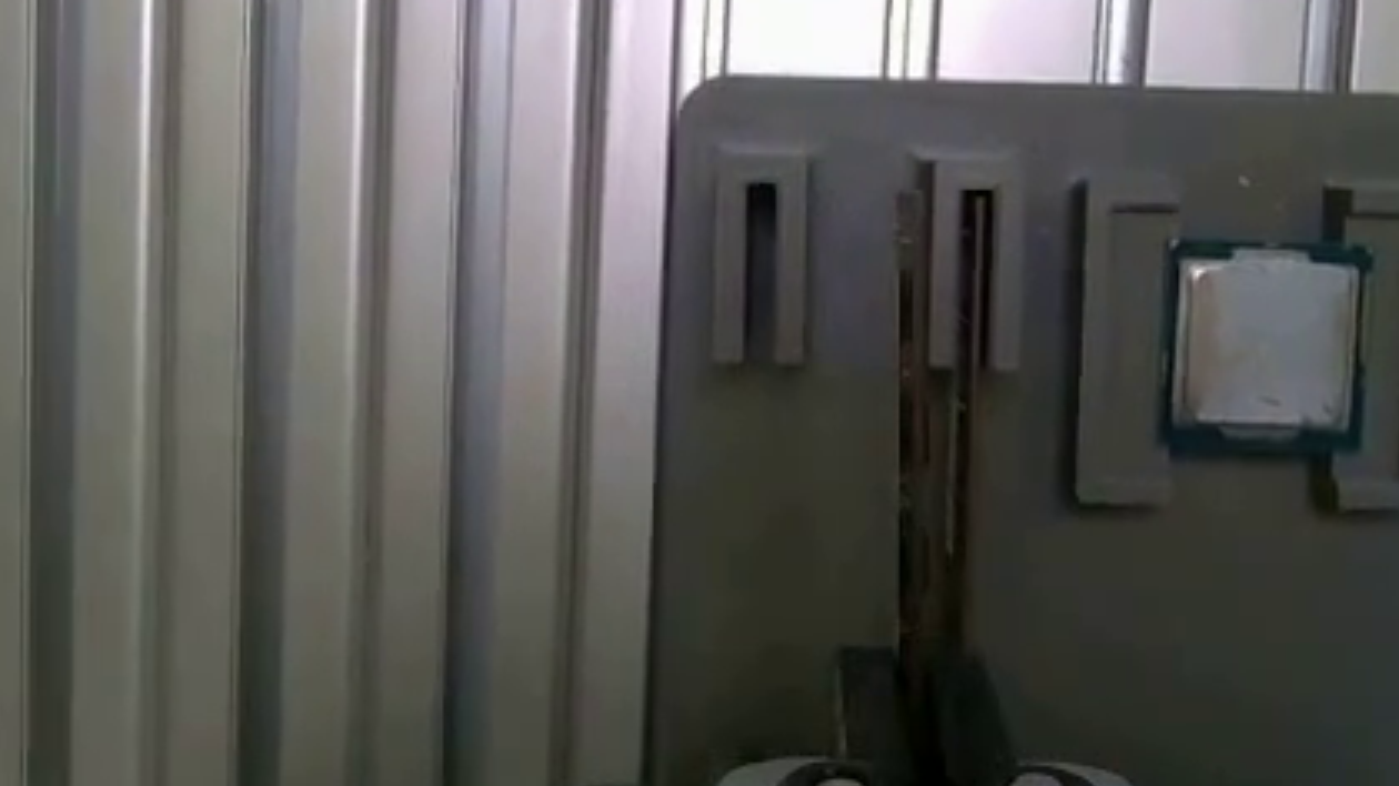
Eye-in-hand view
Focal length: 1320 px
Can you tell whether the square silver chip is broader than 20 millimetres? yes
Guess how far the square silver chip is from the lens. approx. 230 millimetres
